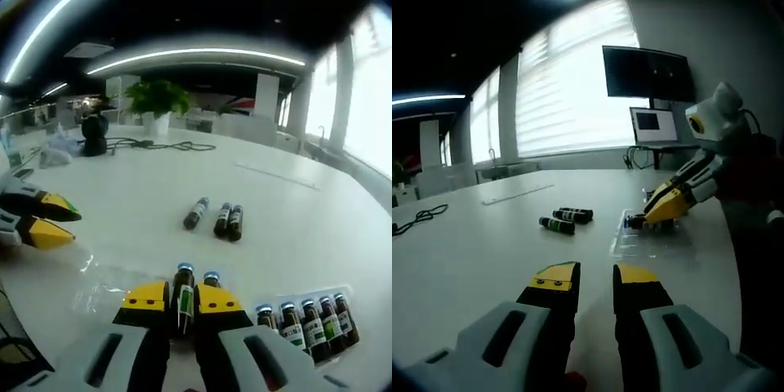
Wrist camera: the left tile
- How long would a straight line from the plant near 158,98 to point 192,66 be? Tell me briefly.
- roughly 183.5 inches
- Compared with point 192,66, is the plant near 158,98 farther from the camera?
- no
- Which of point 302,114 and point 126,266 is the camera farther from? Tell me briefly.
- Looks like point 302,114.
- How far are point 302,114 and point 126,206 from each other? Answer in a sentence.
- That's roughly 178.4 inches.
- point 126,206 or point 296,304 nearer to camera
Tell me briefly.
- Point 296,304.
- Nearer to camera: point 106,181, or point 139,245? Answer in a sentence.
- Point 139,245 is in front.
